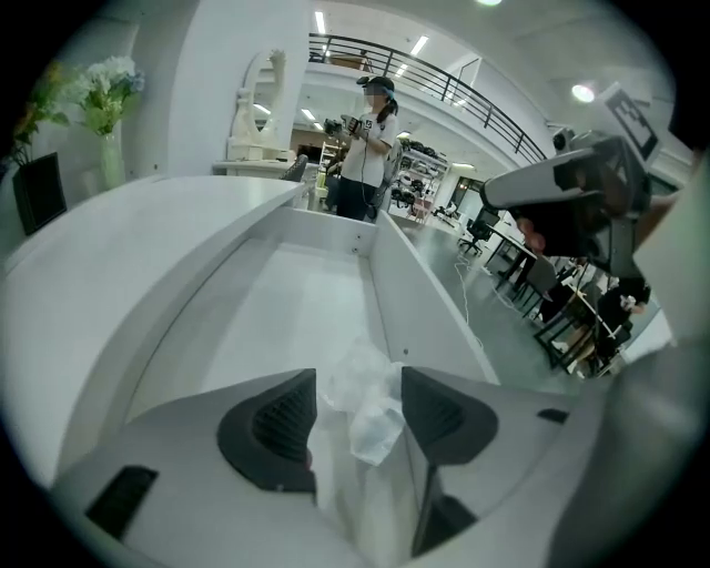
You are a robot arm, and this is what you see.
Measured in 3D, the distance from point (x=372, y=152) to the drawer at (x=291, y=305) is 106.8cm.
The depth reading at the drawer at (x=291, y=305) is 22.8cm.
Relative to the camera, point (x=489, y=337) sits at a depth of 133.4cm.
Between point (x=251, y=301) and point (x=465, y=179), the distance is 679.5cm.
